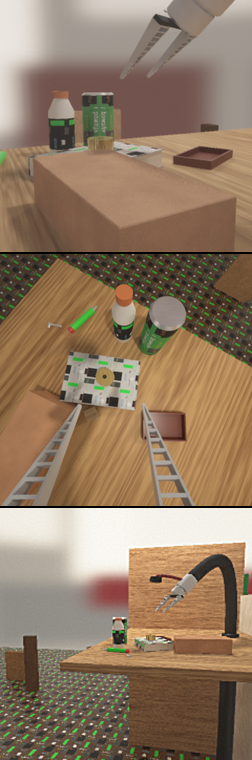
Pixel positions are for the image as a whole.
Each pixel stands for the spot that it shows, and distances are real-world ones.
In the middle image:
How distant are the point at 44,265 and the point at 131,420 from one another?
2323mm

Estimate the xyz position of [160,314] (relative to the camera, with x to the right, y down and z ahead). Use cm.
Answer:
(5.9, -11.1, 17.1)

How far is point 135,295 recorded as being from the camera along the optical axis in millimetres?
1385

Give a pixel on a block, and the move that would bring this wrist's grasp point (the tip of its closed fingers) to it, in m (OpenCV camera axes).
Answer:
(91, 413), offset (-0.062, 0.048, 0.113)

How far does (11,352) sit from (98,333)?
241 millimetres

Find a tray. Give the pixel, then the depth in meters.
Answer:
[167,426], 0.263 meters

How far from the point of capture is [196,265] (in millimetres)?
1493

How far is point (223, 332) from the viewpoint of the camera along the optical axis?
1.37 m

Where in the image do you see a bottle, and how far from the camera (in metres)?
(123,313), 0.192 metres

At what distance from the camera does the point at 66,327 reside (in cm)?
28.9

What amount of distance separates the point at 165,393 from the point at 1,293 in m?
2.32

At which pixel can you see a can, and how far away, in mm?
(161, 324), 168 mm

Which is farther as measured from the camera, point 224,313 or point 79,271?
point 224,313

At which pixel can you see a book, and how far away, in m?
[94,393], 0.240 m

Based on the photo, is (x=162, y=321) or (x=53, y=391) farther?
(x=53, y=391)

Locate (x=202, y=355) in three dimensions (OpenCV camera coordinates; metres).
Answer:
(0.226, -0.072, 0.296)

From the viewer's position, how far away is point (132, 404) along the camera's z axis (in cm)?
24.0

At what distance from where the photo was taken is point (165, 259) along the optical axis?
148.4cm

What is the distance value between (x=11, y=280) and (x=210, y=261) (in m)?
2.84

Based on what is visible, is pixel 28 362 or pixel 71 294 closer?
pixel 28 362

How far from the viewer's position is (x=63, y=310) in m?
0.29

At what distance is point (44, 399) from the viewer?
20.9 cm

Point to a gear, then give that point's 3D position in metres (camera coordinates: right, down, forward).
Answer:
(102,375), at (-0.054, -0.010, 0.224)
